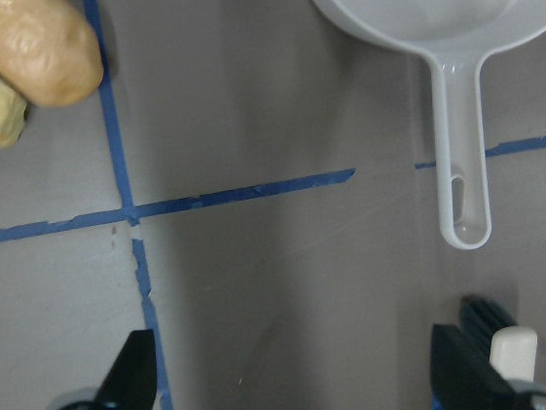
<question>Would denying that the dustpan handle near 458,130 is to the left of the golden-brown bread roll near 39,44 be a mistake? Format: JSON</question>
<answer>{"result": "no"}</answer>
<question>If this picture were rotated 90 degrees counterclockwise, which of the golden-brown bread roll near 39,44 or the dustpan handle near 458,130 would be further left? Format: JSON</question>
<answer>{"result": "the golden-brown bread roll"}</answer>
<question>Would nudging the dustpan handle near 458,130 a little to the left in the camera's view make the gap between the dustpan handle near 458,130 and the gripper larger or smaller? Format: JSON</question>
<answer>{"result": "smaller"}</answer>
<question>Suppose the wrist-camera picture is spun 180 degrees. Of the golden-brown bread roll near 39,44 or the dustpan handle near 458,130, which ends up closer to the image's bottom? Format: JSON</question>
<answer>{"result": "the golden-brown bread roll"}</answer>
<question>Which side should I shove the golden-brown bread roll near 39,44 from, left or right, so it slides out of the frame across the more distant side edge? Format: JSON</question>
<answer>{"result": "left"}</answer>
